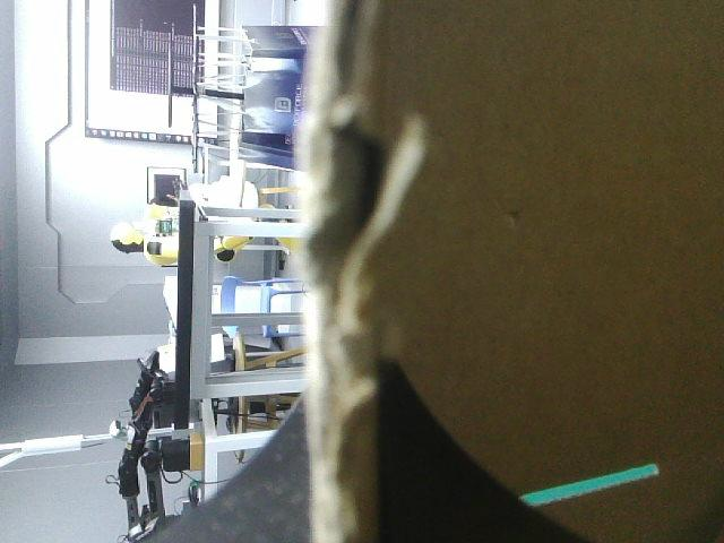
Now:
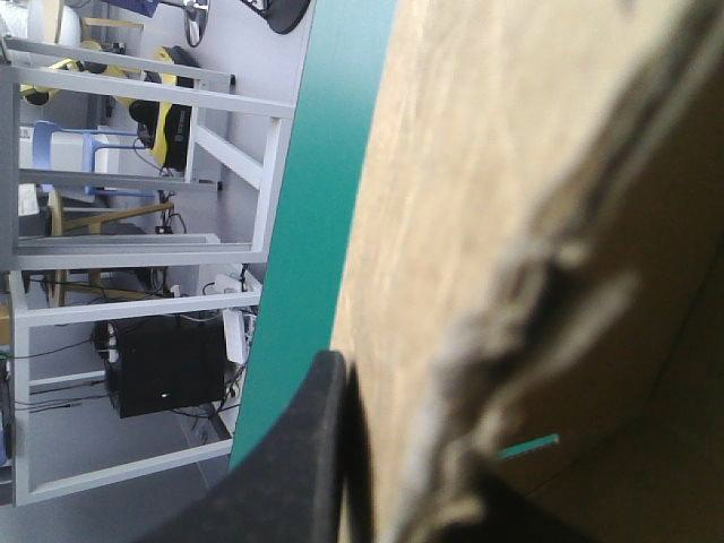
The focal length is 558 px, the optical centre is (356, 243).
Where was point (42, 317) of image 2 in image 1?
[226, 442]
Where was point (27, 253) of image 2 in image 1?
[216, 382]
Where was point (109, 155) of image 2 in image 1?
[282, 300]
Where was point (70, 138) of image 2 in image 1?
[251, 289]
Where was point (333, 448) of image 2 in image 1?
on the gripper
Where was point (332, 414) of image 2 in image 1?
on the gripper
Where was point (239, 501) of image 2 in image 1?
on the gripper
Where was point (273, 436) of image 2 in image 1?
on the gripper
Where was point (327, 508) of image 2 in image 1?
on the gripper
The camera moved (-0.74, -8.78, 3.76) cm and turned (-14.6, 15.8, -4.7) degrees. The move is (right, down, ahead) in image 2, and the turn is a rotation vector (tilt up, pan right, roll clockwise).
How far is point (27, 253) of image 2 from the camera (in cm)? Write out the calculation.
In image 1: (216, 382)
Lens distortion: small
With the camera's turn undone = (216, 382) rotated by (14.6, -15.8, 4.7) degrees = (36, 224)
Parallax in y = 224 − 253 = -29 px
Pixels from centre = 224 − 243 = -19 px
Depth = (focal length × move down − pixels from centre × move ahead) ÷ parallax = (558 × (-8.78) − (-19) × 3.76) ÷ (-29) = (-4899.24 − (-71.44)) ÷ (-29) = -4827.8 ÷ (-29) = 166.5 cm
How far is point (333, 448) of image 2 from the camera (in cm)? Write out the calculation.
In image 1: it moves with the camera, so can't triangulate
Estimated depth ≈ 8.0 cm
